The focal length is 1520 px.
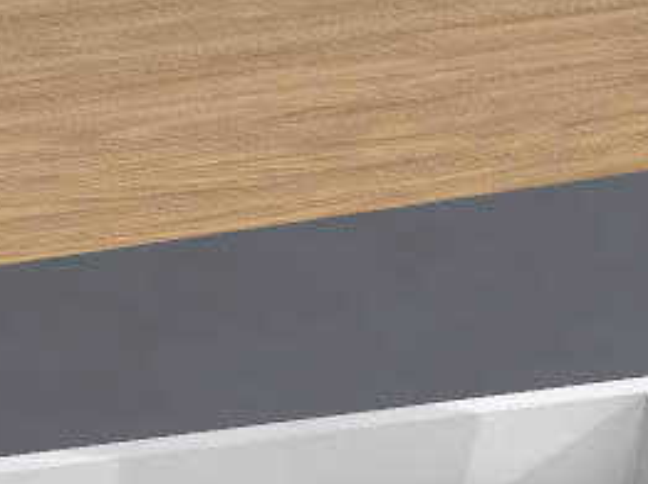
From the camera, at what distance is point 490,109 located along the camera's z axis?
9.652ft

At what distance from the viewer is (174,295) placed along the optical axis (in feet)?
3.08

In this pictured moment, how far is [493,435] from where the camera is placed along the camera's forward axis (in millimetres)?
729

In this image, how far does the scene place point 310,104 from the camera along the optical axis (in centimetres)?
296.6
